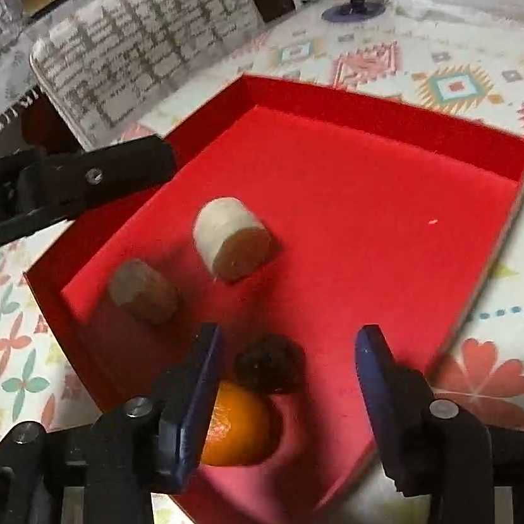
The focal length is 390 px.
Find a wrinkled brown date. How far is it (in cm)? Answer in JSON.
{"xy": [269, 365], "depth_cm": 15.1}
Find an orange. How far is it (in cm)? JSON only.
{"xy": [241, 428], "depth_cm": 13.5}
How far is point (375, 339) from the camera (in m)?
0.108
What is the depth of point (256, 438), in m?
0.137
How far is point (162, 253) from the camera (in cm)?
24.2
